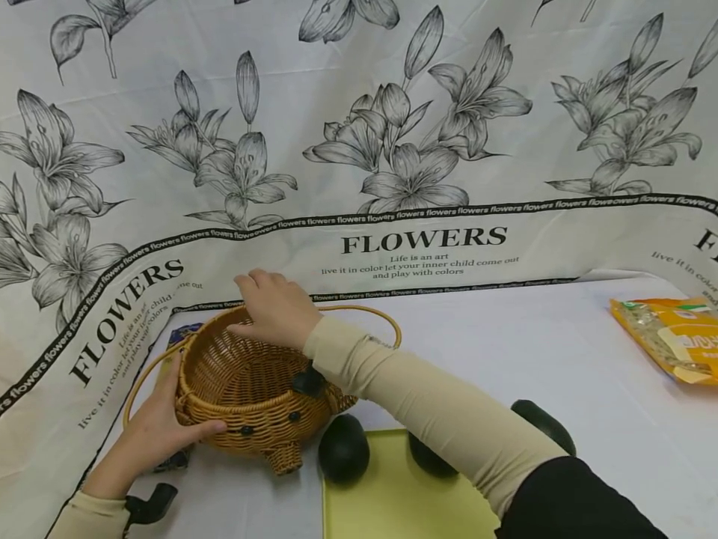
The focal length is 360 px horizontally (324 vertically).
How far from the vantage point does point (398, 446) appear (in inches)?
19.52

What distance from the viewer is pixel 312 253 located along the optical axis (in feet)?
2.296

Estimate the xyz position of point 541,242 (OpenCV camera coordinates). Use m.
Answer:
(0.337, -0.056, 0.713)

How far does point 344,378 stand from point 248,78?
45.7 centimetres

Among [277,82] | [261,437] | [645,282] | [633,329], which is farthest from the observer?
[645,282]

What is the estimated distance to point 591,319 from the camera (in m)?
0.682

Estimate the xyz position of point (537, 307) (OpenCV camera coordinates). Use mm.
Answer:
(334, 80, 721)

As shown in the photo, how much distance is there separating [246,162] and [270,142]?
0.188ft

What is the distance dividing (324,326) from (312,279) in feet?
1.235

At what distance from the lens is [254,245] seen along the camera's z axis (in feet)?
2.195

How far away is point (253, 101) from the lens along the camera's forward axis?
1.664 feet

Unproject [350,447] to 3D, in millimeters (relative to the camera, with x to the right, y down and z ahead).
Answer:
(-12, 247, 452)

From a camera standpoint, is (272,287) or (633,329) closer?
(272,287)

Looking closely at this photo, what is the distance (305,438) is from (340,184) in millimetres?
430

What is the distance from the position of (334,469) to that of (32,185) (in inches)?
21.58

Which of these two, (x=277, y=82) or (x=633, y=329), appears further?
(x=633, y=329)

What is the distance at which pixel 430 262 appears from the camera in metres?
0.724

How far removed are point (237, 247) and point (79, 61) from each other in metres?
0.369

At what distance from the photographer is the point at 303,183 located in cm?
60.8

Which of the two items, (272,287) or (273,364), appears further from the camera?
(273,364)

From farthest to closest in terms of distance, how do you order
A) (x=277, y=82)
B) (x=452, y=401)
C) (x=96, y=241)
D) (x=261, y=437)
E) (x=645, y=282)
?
(x=645, y=282) > (x=96, y=241) > (x=277, y=82) > (x=261, y=437) > (x=452, y=401)

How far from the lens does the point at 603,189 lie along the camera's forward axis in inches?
25.40

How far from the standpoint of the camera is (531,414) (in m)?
0.473
